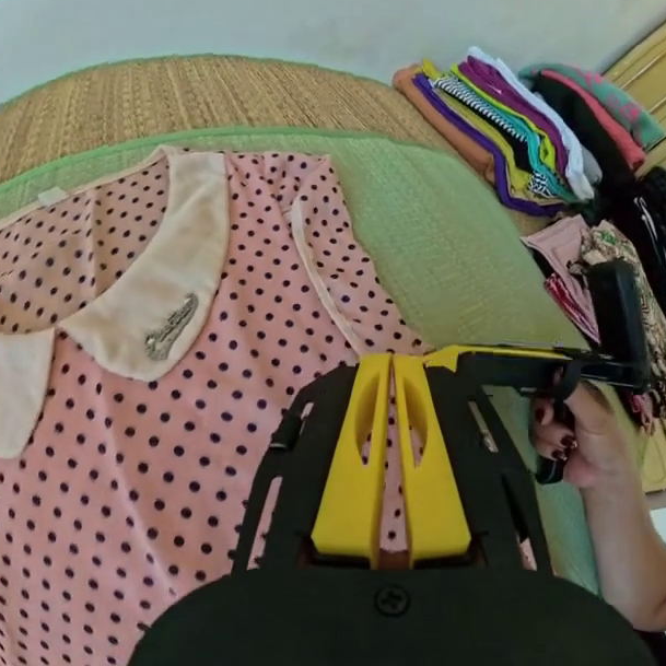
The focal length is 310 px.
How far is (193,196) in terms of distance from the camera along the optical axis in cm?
27.1

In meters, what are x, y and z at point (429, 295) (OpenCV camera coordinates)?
(0.109, -0.044, 0.343)

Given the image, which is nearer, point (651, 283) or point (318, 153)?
point (318, 153)

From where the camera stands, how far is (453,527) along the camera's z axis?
0.06 metres

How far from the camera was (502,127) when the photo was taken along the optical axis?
53.1cm

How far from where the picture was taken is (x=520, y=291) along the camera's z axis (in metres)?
0.44

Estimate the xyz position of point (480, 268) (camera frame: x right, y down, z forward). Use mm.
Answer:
(210, -99, 412)

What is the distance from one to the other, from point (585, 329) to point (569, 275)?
4.48 inches

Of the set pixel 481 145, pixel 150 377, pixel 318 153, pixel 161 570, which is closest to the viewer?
pixel 161 570

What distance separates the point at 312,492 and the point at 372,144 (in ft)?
1.72

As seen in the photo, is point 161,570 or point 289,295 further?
point 289,295

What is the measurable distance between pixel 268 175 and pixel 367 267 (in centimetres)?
14.8

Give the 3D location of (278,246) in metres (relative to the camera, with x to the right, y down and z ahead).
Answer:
(-0.052, -0.080, 0.285)

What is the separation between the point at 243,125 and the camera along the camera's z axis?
363 millimetres

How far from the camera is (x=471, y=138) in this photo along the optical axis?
1.914ft

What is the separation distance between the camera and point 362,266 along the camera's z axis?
0.31m

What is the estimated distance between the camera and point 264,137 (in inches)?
14.39

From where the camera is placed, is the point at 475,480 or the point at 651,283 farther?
the point at 651,283

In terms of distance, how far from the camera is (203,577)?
0.14 metres

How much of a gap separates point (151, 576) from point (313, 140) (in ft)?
1.63

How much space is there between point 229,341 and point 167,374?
0.165ft

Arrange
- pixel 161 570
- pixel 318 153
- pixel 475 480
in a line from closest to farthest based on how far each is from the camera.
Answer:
pixel 475 480 < pixel 161 570 < pixel 318 153

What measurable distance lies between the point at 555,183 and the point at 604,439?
64.1 centimetres
